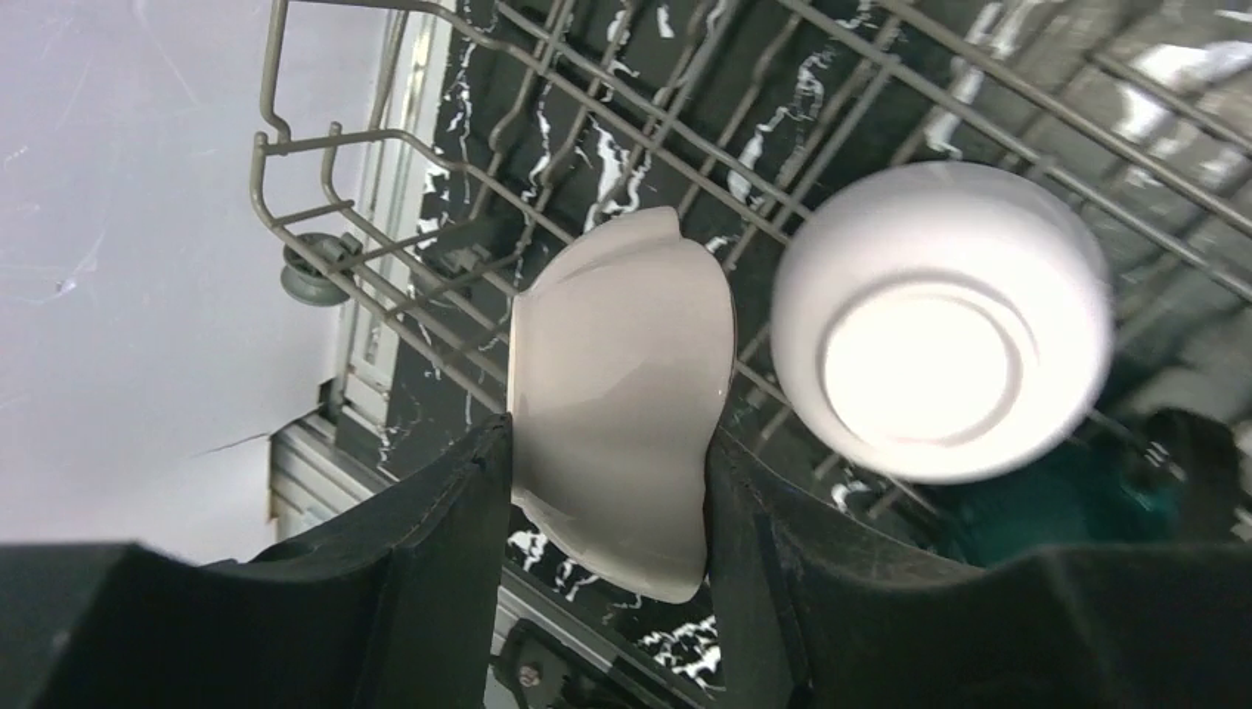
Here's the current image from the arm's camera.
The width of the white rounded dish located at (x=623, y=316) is 4 cm.
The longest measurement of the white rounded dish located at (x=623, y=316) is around 7 cm.
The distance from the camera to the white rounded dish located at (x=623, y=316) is 11 cm.
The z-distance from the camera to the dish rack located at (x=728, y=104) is 24 cm.
